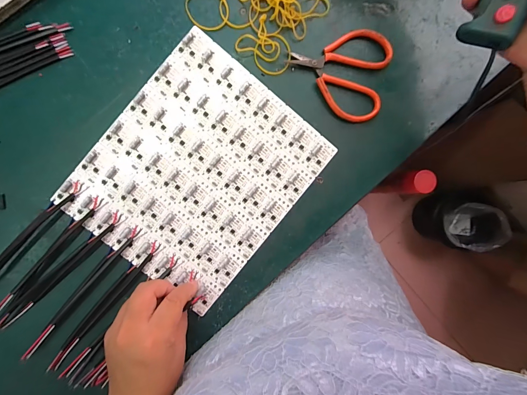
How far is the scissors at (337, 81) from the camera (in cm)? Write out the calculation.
Edges: (287, 61), (390, 61)
True size parallel to the image plane: about 11.3 cm
Apparent size = 390 - 287 = 103 px
Focal length: about 280 px
Depth = focal length * true size / apparent size = 280 * 11.3 / 103 = 30.7 cm
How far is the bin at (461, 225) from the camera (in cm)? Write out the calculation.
Edges: (416, 203), (509, 241)
True size parallel to the image plane: about 33.5 cm
Apparent size = sqrt((509 - 416)^2 + (241 - 203)^2) = 100 px
Depth = focal length * true size / apparent size = 280 * 33.5 / 100 = 93.8 cm
